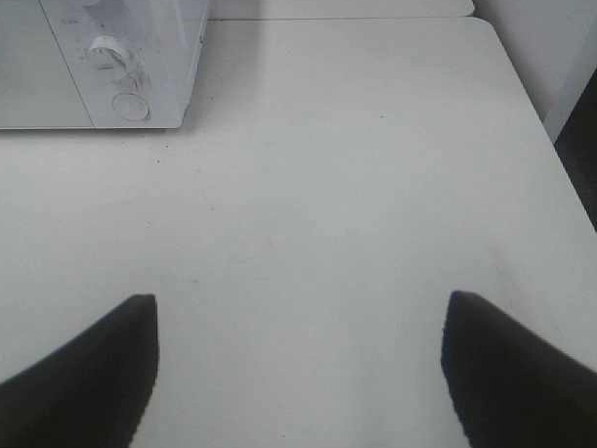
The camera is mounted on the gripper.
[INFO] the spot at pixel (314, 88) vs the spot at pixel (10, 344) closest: the spot at pixel (10, 344)
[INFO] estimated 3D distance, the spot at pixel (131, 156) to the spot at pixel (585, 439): 510 mm
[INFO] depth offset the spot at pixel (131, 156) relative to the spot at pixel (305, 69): -95 mm
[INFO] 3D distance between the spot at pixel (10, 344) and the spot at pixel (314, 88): 409 mm
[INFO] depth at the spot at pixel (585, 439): 69 mm
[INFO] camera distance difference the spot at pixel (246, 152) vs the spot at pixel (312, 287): 103 mm
